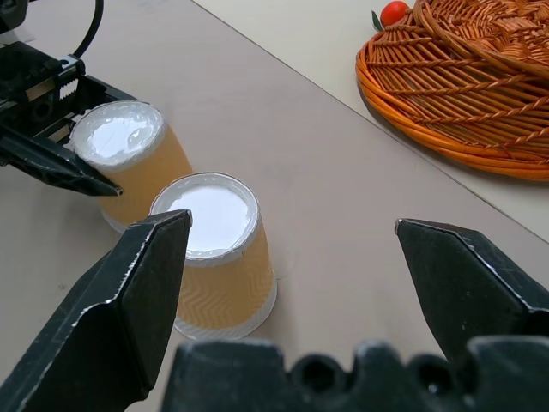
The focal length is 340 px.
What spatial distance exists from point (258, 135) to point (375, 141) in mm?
113

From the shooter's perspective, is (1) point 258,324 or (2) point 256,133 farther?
(2) point 256,133

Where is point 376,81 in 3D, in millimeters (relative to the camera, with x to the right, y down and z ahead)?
(109, -127, 348)

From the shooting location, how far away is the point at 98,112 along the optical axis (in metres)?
0.205

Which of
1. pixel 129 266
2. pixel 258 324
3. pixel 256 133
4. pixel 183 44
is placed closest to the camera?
pixel 129 266

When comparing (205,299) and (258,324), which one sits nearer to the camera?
(205,299)

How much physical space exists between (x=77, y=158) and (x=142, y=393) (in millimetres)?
164

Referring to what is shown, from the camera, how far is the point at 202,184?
181 mm

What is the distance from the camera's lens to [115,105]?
0.690ft

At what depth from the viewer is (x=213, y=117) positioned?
0.349 metres

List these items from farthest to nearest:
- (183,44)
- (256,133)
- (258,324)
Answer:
(183,44)
(256,133)
(258,324)

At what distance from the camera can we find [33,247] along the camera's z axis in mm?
242

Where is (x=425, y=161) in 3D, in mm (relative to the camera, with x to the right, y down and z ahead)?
(142, -40, 310)

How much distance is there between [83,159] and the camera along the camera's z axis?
0.621ft

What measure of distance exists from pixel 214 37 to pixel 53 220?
1.090 ft

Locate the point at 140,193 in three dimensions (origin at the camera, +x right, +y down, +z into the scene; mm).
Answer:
(-79, -7, 205)

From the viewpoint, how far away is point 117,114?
0.207m

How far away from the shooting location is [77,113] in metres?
0.242

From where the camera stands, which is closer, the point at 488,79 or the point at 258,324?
the point at 258,324

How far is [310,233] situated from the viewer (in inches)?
10.20

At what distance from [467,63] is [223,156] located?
0.740 ft

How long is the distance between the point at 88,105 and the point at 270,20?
0.362 meters

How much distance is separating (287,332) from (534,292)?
0.168 meters
